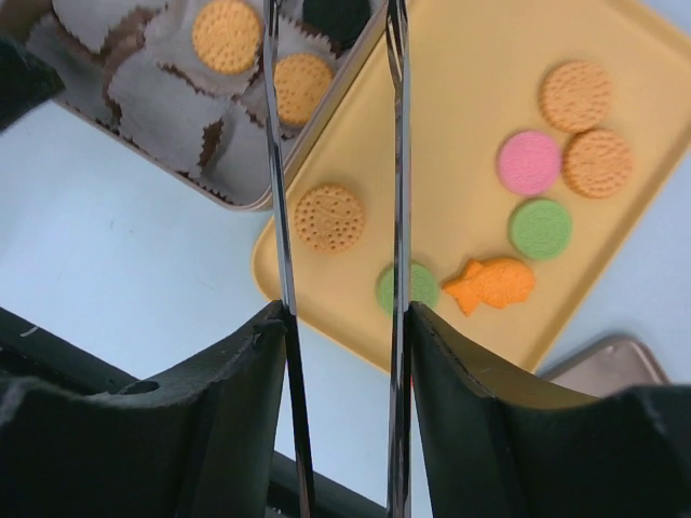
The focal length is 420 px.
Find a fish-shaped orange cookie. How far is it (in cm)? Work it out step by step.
Location: (502, 281)
Edges: (446, 293), (532, 273)
Size in the image = √((532 - 446)² + (293 - 273)²) = 88 px
Real size ≈ 6.1 cm
Depth = focal length · real size / size in the image = 420 · 6.1 / 88 = 29.1 cm
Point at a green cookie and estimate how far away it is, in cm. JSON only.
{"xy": [423, 283], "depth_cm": 30.2}
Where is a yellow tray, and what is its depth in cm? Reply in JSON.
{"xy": [483, 54], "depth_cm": 29.2}
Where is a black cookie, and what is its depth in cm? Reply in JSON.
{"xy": [341, 21], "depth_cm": 27.6}
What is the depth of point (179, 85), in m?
0.270
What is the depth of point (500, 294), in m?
0.295
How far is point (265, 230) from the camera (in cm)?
29.4
